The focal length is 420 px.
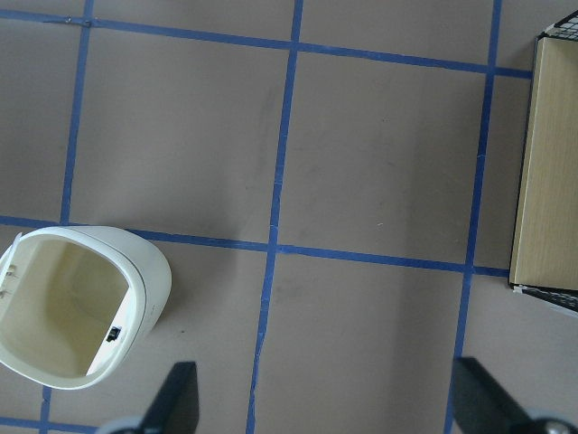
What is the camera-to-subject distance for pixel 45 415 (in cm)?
49.0

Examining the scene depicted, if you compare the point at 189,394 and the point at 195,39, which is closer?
the point at 189,394

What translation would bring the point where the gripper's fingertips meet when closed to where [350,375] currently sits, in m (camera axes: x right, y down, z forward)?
(0.057, 0.133, 0.339)

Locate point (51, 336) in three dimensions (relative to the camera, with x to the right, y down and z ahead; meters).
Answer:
(-0.245, 0.123, 0.419)

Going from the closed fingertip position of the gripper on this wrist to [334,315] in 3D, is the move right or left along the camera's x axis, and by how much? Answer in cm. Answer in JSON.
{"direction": "right", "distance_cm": 3.7}

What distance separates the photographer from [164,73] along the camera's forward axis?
1.578ft

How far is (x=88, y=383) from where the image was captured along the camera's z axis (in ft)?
1.164

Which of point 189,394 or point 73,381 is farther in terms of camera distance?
point 73,381

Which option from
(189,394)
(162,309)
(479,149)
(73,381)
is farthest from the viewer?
(479,149)

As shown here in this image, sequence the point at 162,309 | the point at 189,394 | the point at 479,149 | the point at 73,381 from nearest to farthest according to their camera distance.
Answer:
the point at 189,394
the point at 73,381
the point at 162,309
the point at 479,149

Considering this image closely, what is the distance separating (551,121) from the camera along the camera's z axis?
48.1 cm

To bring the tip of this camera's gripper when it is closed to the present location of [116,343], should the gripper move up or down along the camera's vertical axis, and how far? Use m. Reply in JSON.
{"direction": "down", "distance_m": 0.051}

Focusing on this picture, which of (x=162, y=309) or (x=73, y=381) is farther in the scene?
(x=162, y=309)

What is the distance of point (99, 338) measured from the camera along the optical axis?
46.5 centimetres

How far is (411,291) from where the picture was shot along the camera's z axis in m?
0.497

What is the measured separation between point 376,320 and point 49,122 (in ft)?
1.458

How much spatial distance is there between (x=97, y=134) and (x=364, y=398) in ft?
1.446

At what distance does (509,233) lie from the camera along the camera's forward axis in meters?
0.498

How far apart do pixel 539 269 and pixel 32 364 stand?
1.745 ft

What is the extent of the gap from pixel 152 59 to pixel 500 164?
426 millimetres

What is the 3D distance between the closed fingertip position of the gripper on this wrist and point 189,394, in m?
0.052

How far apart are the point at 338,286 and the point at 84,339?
28.8cm

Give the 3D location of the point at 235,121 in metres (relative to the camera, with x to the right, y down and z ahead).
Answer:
(-0.069, -0.108, 0.485)

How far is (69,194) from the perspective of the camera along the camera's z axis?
48.2cm

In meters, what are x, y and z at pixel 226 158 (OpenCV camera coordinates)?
(-0.079, -0.065, 0.487)

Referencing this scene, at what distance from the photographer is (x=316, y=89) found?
0.487m

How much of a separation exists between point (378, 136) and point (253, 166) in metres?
0.151
